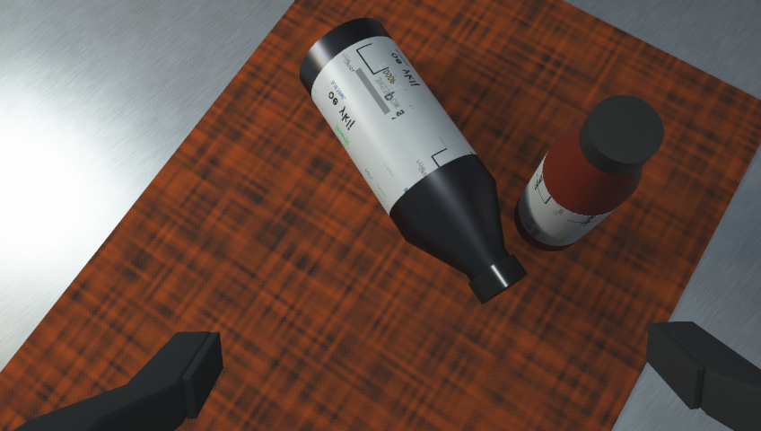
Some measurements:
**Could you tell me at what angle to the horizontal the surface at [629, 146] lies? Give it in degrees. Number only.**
0

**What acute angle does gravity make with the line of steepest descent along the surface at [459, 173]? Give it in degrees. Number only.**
74

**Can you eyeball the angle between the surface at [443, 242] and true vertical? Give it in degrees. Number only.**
37

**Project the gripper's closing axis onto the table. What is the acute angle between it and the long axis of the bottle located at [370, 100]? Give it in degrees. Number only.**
59

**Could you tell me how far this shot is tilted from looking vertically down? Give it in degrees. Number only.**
16

